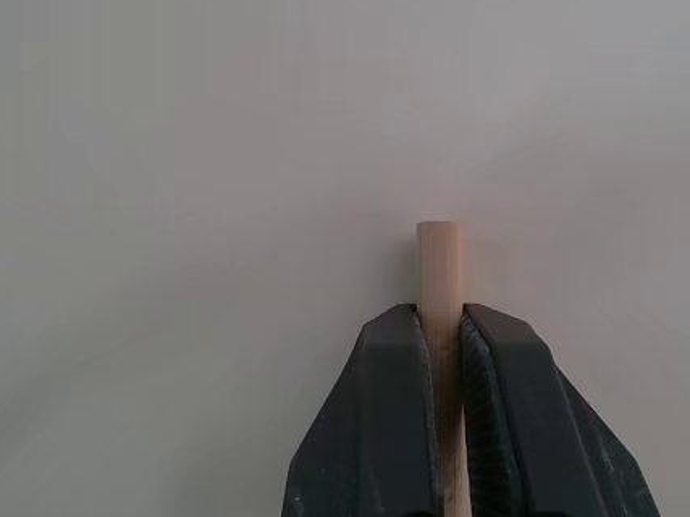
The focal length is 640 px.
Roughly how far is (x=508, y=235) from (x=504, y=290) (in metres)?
0.010

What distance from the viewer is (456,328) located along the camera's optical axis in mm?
94

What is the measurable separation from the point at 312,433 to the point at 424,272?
3.7 cm

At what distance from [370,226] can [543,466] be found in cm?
6.4

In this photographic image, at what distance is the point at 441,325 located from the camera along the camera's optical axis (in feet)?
0.308

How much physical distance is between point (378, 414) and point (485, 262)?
57mm

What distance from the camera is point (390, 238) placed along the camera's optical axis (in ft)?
0.385

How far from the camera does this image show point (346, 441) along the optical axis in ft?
0.219

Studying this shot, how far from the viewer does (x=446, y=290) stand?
0.314 feet

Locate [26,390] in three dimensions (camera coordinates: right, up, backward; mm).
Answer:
(-55, -23, -113)

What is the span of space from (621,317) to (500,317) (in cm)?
4.1

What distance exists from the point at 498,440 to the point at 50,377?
82 mm

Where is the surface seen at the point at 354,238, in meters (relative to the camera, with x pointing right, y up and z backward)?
(0.002, 0.004, -0.117)

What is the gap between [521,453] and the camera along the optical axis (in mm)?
63

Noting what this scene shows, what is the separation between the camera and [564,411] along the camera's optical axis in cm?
6.7

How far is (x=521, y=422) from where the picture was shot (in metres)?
0.066

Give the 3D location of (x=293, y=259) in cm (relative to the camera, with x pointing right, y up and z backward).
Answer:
(-0.9, 0.0, -11.7)

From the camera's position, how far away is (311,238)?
0.117m
